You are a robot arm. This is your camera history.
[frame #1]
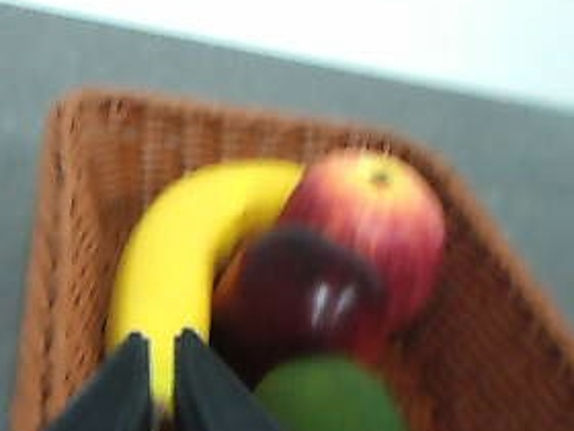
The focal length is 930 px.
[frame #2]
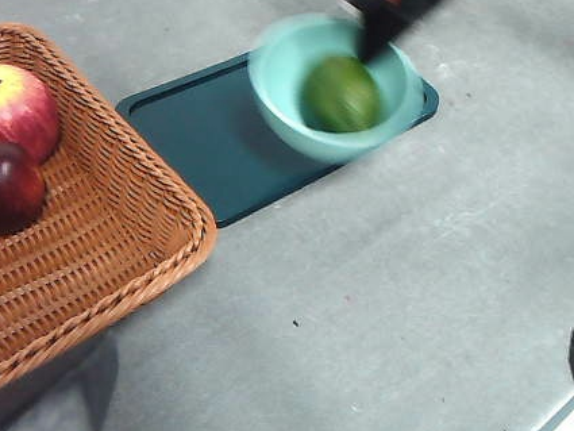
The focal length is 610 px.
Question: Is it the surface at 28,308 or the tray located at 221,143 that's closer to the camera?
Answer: The surface at 28,308 is nearer the lens.

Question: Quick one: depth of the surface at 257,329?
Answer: Depth: 433 mm.

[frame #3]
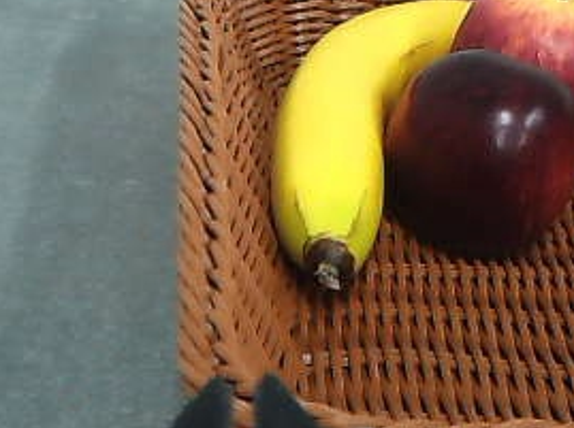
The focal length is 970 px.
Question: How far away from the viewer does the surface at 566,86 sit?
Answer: Looks like 319 mm.

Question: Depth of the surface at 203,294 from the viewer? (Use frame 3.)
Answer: That's 219 mm.

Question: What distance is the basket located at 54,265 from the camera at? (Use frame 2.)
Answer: It's roughly 448 mm from the lens.

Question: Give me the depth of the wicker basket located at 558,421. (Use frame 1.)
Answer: The depth is 333 mm.

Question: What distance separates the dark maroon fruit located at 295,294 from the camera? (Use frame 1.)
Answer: Its depth is about 328 mm.

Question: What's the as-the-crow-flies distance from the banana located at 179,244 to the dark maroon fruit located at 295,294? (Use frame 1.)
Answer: About 55 mm apart.

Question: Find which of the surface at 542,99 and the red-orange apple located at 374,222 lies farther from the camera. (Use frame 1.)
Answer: The surface at 542,99 is the farther one.

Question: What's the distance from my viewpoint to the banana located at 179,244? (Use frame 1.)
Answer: Approximately 357 mm.

